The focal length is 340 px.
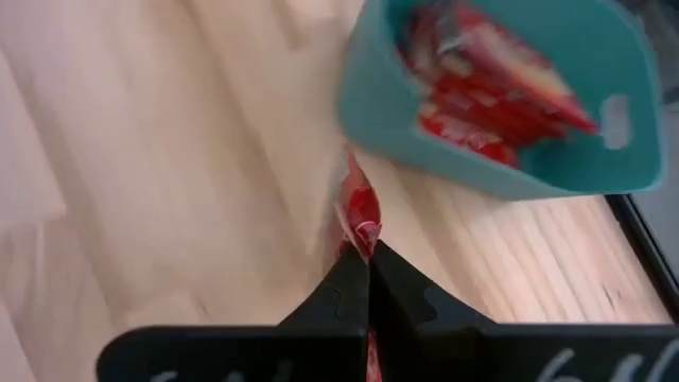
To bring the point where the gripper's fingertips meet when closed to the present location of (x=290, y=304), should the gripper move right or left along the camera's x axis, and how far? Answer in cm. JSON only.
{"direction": "left", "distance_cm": 4.6}

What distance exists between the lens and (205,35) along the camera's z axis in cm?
28.4

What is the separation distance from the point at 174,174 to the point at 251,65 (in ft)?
0.378

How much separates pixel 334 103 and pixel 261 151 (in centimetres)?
8.5

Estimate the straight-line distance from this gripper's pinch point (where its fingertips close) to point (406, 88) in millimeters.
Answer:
154

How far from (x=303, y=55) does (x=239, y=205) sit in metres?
0.152

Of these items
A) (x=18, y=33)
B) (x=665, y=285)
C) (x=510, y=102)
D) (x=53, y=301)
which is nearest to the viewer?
(x=53, y=301)

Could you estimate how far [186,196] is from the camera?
24.8 cm

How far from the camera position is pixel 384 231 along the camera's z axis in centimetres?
30.3

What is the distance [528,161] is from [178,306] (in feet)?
1.178

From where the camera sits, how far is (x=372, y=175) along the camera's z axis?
0.312m

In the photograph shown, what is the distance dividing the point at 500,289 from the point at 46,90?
0.408 meters

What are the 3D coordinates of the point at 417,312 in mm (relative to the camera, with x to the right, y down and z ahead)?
(15, 21, 62)

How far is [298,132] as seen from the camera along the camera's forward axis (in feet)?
0.966

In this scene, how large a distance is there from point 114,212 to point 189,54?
13.7cm

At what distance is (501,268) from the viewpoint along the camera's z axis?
1.123ft

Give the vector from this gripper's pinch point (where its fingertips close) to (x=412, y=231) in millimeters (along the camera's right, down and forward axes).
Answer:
(58, 17, 204)

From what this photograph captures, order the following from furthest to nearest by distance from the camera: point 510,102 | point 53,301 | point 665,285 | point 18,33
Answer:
point 665,285 > point 510,102 > point 18,33 > point 53,301

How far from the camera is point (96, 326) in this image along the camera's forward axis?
210 millimetres

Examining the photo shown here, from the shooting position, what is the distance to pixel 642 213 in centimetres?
43.3

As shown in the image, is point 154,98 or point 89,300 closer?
point 89,300

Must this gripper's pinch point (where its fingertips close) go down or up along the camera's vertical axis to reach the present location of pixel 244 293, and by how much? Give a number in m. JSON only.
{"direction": "down", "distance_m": 0.054}

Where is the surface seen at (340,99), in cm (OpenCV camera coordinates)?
(0.3, -8.5, 30.9)

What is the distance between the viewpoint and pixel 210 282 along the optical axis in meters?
0.241

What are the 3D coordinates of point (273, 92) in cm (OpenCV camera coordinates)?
(-5.5, -8.6, 29.4)

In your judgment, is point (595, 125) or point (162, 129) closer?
point (162, 129)

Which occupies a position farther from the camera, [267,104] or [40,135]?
[267,104]
